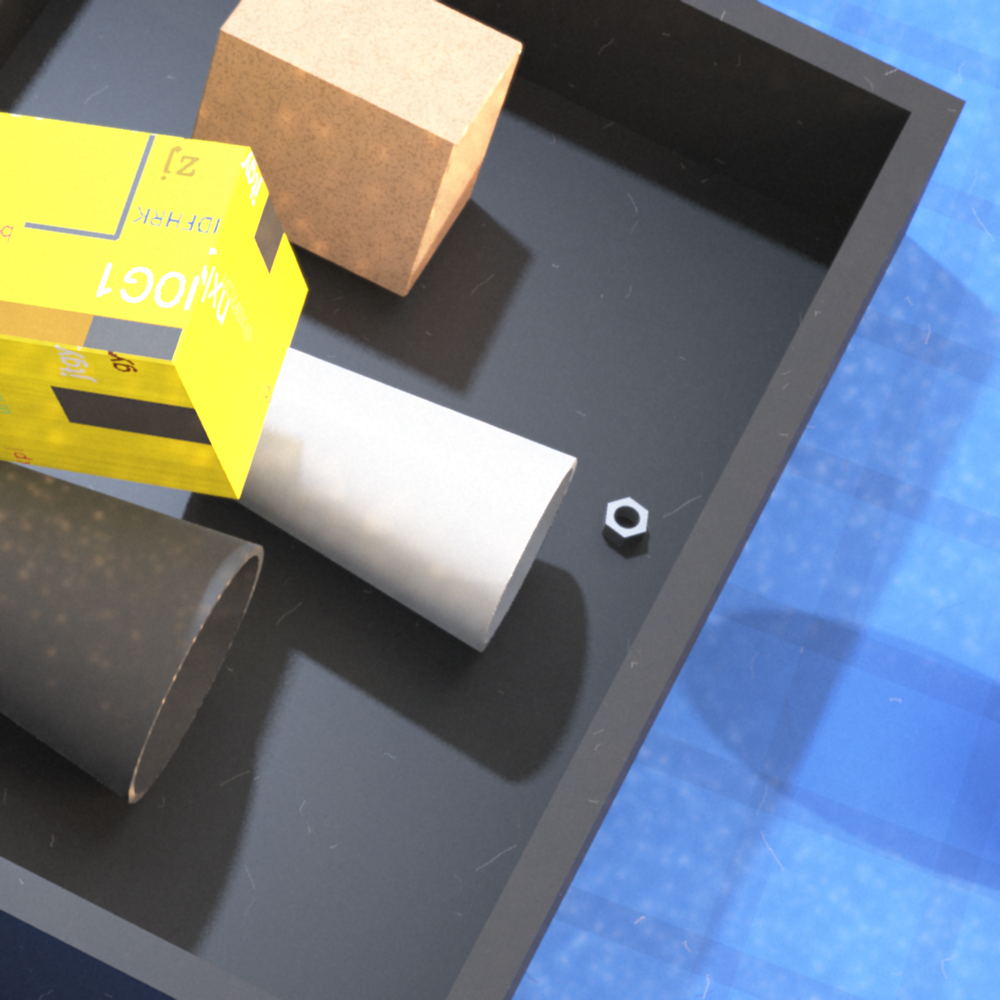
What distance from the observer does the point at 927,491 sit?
131.0 centimetres

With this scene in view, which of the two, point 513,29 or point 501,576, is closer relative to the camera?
point 501,576

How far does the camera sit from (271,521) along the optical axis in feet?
4.040

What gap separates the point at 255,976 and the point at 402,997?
0.043 meters

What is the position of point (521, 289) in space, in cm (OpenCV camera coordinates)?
(0.7, -6.8, 131.9)

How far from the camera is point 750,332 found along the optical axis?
1.326 meters

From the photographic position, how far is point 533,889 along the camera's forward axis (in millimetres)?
1128

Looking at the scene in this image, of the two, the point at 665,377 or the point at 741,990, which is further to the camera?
the point at 665,377

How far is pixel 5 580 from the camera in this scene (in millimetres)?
1150

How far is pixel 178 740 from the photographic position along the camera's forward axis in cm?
121.0

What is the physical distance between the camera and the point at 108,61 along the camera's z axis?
4.386 feet

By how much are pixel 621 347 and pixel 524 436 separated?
0.161 feet

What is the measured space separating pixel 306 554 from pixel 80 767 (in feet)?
0.389

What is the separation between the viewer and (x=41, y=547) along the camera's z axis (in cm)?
115.2

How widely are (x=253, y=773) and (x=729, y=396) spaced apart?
212 mm

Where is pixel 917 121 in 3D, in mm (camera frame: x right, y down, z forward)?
(132, -120, 1291)
